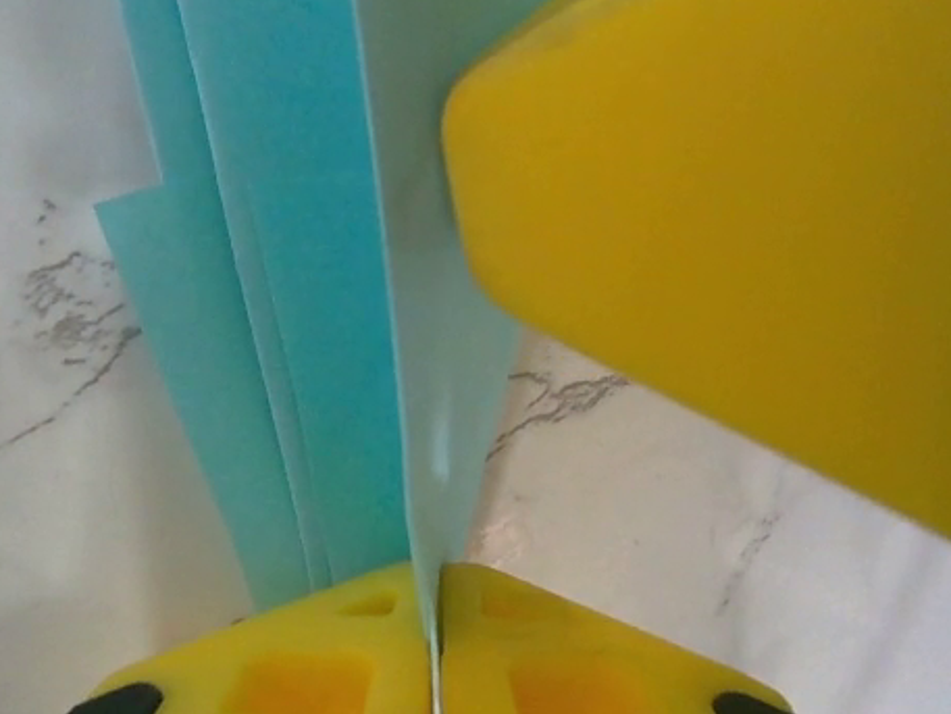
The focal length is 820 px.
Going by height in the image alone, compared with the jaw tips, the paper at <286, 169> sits higher.
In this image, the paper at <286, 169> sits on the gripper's left.
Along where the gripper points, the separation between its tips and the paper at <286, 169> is 0.4 inches.
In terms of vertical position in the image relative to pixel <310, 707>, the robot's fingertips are further up.
